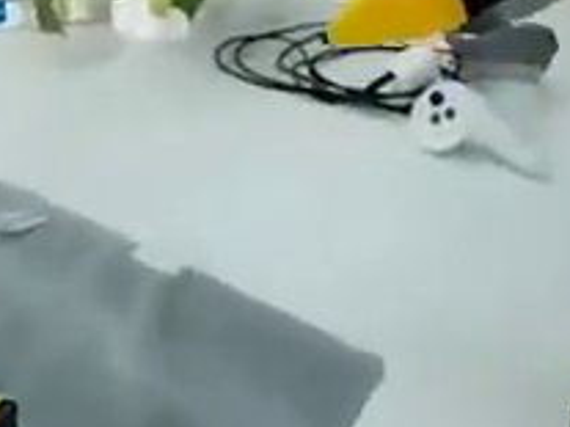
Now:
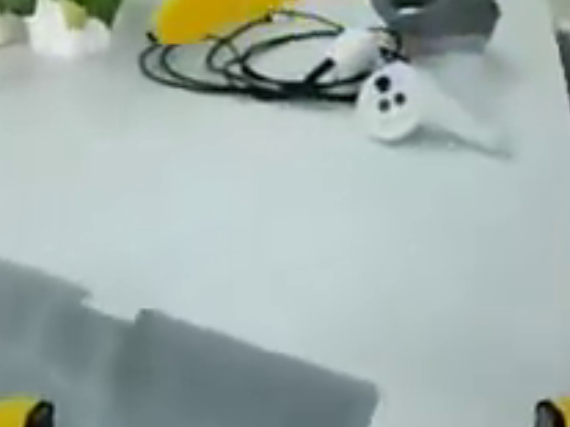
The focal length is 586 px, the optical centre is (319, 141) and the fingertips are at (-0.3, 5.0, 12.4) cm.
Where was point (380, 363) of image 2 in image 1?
[389, 343]
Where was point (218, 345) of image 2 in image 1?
[248, 306]
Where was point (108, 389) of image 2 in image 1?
[144, 330]
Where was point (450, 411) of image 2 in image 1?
[452, 394]
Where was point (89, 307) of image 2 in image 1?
[136, 258]
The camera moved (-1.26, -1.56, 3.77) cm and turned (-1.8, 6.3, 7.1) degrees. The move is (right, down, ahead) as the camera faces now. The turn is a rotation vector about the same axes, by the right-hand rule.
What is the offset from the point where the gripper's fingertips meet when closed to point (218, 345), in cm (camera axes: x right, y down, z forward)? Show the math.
Match in image 1: (248, 306)
Lens distortion: too large to triangulate
Depth ~ 31.2 cm
Right of the camera ~ -5.6 cm
Down from the camera ~ 11.5 cm
From the fingertips = (right, down, depth) - fingertips = (-5.6, 11.5, 31.2) - (-0.3, 5.0, 12.4) = (-5.3, 6.5, 18.8) cm
Would the fingertips close on that exact spot? no
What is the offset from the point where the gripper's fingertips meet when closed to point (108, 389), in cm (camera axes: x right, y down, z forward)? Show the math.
Match in image 1: (144, 330)
Lens distortion: too large to triangulate
Depth ~ 28.1 cm
Right of the camera ~ -11.3 cm
Down from the camera ~ 13.4 cm
From the fingertips = (right, down, depth) - fingertips = (-11.3, 13.4, 28.1) - (-0.3, 5.0, 12.4) = (-11.0, 8.4, 15.7) cm
Would the fingertips close on that exact spot? no
